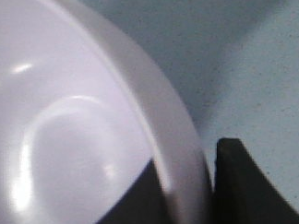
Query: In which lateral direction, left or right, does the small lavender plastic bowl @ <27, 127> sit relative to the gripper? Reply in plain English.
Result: Relative to my fingers, the small lavender plastic bowl @ <27, 127> is on my left.
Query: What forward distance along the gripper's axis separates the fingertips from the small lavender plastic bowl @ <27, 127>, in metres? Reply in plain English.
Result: Along the tool axis, the small lavender plastic bowl @ <27, 127> sits beyond the tool tip by 0.045 metres.
